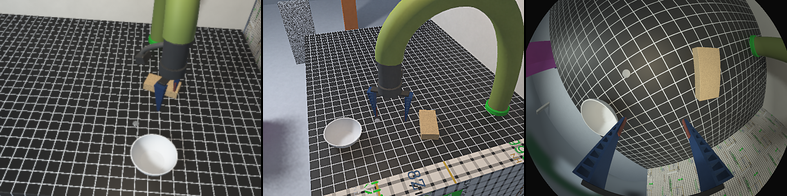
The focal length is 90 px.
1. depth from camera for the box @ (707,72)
Roughly 6.3 inches
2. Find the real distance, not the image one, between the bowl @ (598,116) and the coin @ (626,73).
Roughly 6.7 inches
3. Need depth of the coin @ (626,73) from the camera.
Roughly 7.3 inches
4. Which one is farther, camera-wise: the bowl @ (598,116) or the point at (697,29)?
The bowl @ (598,116)
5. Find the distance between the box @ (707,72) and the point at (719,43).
Roughly 4.2 inches
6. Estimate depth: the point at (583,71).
Roughly 7.0 inches
